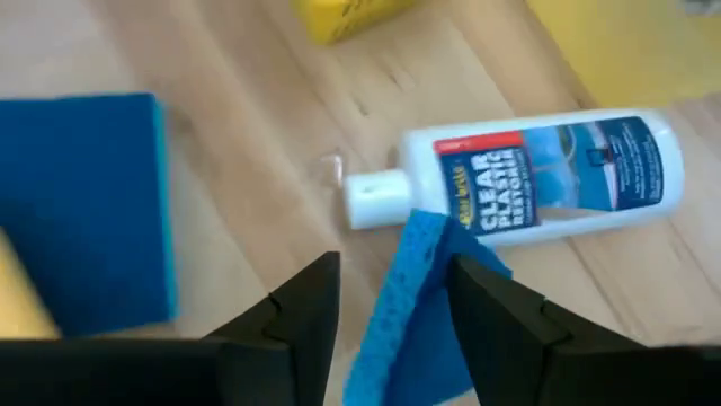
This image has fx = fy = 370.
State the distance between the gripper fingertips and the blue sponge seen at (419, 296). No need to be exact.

1 centimetre

